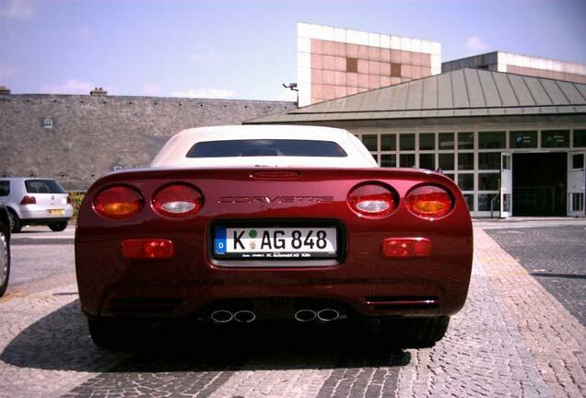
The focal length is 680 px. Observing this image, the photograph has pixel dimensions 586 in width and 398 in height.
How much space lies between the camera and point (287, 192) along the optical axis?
3.34 metres

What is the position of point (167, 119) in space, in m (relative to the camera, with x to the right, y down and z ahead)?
(-7.39, -4.68, 40.22)

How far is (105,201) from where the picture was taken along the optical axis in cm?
342

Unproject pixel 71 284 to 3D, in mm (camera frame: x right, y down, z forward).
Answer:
(-2325, 894, 7180)

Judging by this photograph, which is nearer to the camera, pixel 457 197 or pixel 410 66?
pixel 457 197

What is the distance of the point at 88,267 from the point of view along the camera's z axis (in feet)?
11.1

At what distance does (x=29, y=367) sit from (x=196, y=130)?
209 cm

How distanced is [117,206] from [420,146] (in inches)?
855

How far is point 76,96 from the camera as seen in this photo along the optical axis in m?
40.6

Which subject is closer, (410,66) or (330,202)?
(330,202)

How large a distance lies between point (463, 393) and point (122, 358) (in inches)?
73.5

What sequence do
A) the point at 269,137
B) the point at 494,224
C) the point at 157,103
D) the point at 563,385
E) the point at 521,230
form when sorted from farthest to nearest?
the point at 157,103 → the point at 494,224 → the point at 521,230 → the point at 269,137 → the point at 563,385

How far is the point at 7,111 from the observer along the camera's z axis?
39.3 m

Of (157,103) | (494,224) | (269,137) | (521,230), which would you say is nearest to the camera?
(269,137)

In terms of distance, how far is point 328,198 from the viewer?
333cm

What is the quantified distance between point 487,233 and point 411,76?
89.1ft

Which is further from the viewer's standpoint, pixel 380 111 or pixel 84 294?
pixel 380 111

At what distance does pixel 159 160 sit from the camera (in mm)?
4566

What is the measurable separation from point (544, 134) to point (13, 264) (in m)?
19.0

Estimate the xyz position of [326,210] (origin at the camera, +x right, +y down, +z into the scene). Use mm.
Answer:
(163, 56, 3320)

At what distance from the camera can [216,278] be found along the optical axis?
326 cm

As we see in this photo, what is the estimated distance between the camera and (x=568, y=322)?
4.83 meters

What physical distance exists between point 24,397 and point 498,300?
13.3 ft
